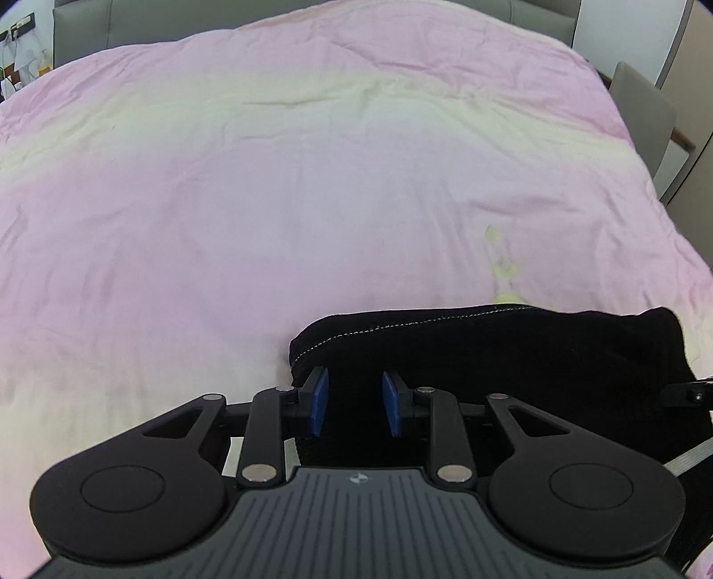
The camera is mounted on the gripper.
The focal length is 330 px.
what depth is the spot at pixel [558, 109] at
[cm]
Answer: 53.9
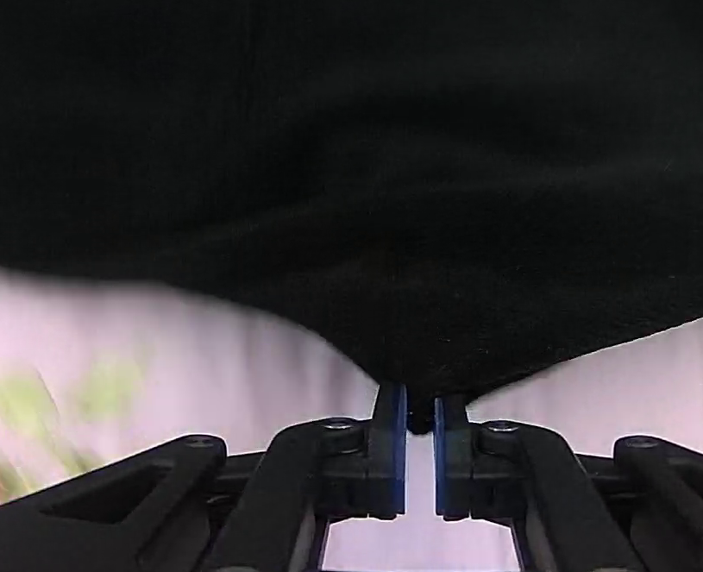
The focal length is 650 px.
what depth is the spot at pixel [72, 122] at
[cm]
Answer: 23.0
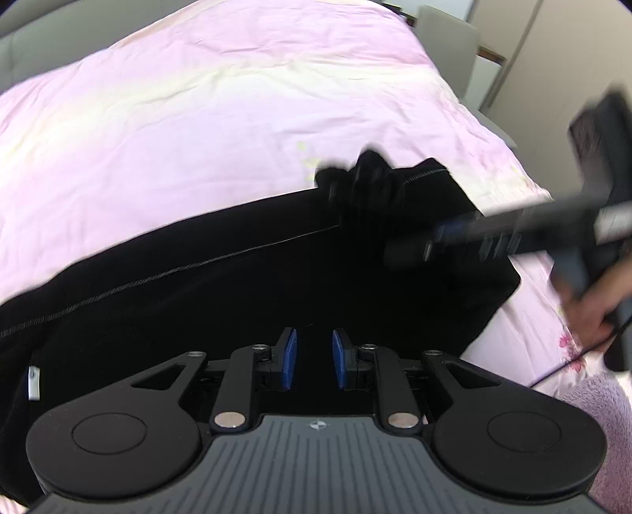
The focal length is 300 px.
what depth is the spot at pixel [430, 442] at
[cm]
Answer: 5.3
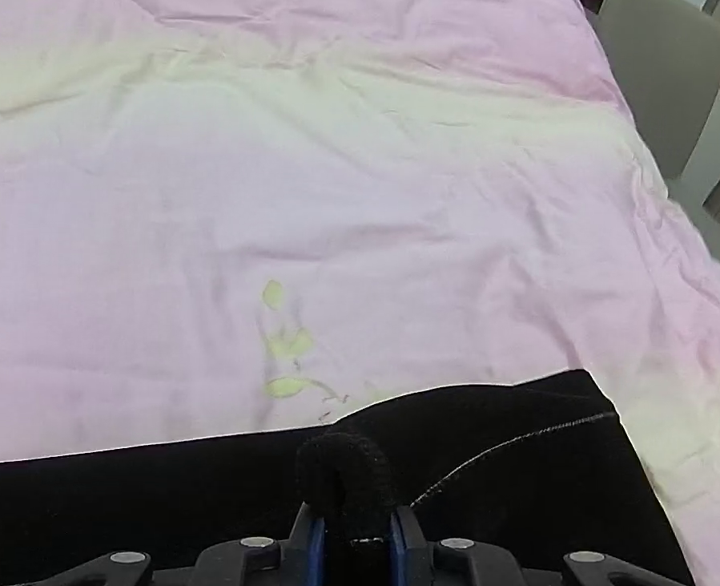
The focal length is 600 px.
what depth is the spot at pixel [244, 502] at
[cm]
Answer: 25.6
